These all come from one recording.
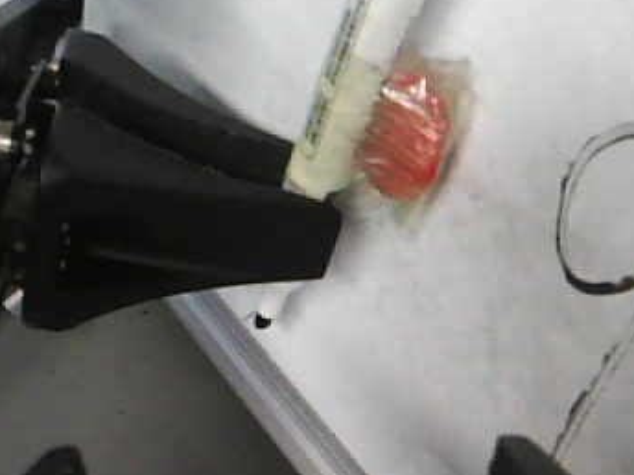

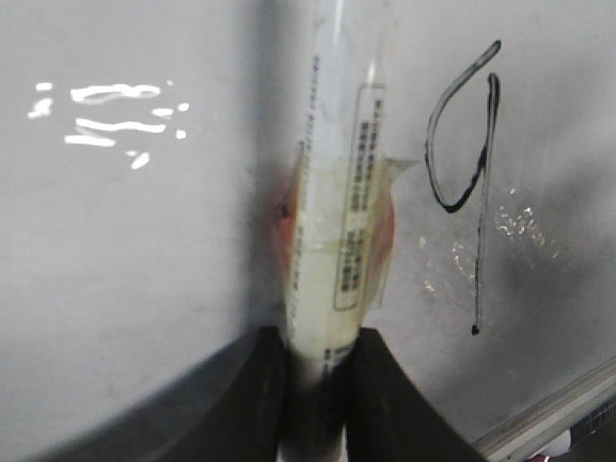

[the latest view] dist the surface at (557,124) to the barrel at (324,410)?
approx. 128 mm

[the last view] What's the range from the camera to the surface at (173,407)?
approx. 117 mm

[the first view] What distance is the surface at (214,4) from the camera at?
approx. 268 mm

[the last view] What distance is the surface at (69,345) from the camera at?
approx. 102 mm

